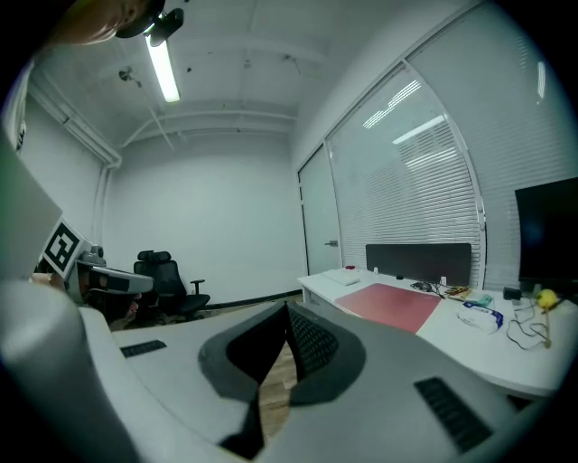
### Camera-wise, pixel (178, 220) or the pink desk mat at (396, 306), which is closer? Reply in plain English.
The pink desk mat at (396, 306) is closer to the camera.

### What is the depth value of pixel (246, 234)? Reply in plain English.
I'd estimate 2.14 meters.

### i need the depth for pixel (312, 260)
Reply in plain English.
2.12 meters from the camera.

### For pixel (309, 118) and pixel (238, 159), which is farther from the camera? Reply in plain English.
Looks like pixel (238, 159).

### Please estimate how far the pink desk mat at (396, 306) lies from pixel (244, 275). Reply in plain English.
~2.04 meters

